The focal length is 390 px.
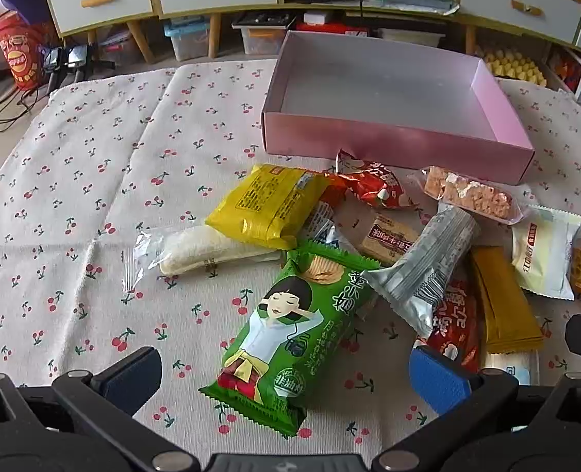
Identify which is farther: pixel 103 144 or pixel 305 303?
pixel 103 144

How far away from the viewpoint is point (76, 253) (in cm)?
27.7

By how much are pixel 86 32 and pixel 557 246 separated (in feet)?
4.592

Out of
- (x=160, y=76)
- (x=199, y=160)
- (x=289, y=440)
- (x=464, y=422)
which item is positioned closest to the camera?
(x=464, y=422)

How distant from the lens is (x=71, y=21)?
0.973 metres

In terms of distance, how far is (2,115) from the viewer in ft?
3.579

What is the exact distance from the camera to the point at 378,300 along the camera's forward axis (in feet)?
0.819

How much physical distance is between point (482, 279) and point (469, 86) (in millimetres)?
318

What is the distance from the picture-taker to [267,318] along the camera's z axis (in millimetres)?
197

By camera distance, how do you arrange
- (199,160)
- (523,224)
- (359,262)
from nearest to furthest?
(359,262), (523,224), (199,160)

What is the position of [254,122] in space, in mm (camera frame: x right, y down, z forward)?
(-36, -114, 374)

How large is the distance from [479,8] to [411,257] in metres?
1.137

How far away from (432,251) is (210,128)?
0.254 meters

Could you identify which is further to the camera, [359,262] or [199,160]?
[199,160]

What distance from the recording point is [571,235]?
0.804 feet

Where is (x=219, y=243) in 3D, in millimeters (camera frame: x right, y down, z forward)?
(-47, 5, 253)

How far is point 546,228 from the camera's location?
25.9 cm

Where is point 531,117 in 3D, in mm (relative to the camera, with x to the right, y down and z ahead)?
(307, -156, 405)

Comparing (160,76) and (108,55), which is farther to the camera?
(108,55)

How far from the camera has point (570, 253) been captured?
0.237 meters

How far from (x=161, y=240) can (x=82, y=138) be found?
0.209 m

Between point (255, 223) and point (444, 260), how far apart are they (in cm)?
11.8

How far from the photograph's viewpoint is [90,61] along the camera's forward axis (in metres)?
1.070
